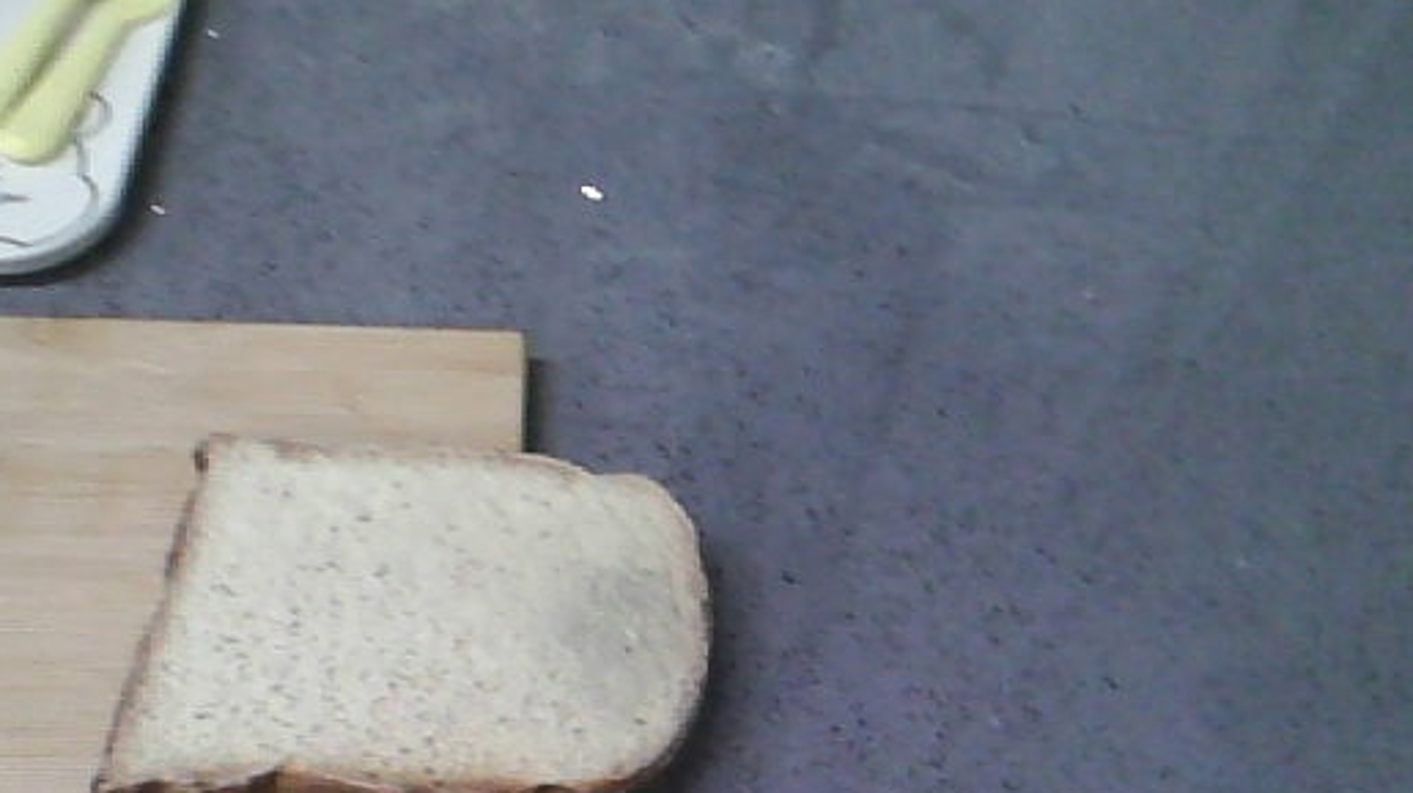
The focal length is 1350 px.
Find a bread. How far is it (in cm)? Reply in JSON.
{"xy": [423, 643], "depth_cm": 32.7}
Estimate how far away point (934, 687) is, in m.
0.362
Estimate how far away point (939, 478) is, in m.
0.406
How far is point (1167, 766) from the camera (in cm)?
34.8
